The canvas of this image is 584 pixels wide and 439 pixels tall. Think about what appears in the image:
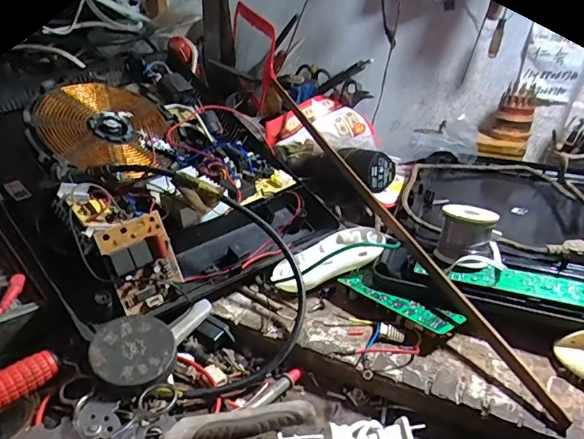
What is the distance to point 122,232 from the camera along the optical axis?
15.42 inches

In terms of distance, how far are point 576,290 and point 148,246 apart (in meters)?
0.391

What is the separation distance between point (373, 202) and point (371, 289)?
116 mm

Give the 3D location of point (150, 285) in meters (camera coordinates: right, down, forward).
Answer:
(-0.123, 0.057, 0.403)

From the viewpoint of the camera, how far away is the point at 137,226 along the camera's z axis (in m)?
0.398

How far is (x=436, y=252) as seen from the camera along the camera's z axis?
1.572ft

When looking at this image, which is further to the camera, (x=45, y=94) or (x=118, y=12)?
(x=118, y=12)

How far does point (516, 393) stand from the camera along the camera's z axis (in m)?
0.351

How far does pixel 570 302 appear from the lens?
41.9 cm

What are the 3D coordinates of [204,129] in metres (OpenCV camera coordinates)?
(-0.106, -0.108, 0.563)

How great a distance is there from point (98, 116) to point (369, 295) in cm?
34.9

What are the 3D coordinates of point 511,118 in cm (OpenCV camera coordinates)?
(45.0, -20.7, 94.9)

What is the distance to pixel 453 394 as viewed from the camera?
0.343 m

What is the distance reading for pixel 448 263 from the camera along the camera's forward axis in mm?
468

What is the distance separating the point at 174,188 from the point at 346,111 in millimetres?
491

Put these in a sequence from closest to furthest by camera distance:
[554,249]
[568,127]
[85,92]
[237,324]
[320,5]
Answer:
1. [237,324]
2. [554,249]
3. [85,92]
4. [568,127]
5. [320,5]

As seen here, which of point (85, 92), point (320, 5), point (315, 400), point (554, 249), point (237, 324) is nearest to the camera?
point (315, 400)

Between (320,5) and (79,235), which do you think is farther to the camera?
(320,5)

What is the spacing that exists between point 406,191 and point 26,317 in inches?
17.59

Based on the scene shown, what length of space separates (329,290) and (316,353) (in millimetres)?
88

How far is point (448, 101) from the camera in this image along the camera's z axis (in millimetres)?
1036

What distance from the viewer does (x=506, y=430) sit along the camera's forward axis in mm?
327

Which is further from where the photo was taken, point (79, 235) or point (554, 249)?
point (554, 249)
